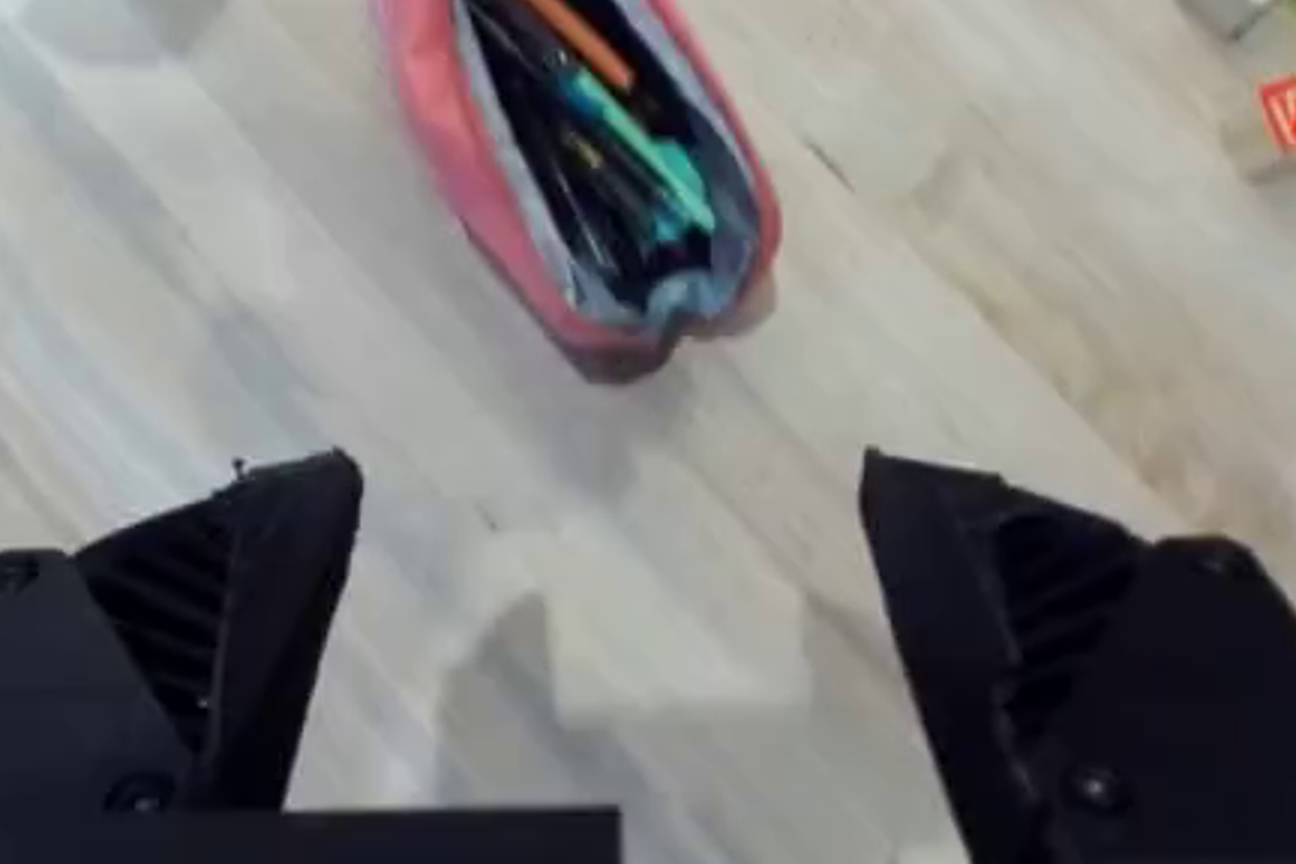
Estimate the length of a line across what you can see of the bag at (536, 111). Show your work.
Actual span ≈ 10.4 cm
Endpoints: (436, 170), (683, 27)
Span in pixels = √((683 - 436)² + (170 - 27)²) = 285 px
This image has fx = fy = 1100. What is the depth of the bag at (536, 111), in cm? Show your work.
Depth = focal length × actual span / span in pixels = 1100 × 10.4 / 285 = 40.1 cm
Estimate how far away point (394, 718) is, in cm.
43.3
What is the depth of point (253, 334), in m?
0.463
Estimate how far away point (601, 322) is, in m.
0.410
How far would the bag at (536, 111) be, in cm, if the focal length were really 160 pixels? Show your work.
Depth = focal length × actual span / span in pixels = 160 × 10.4 / 285 = 5.8 cm
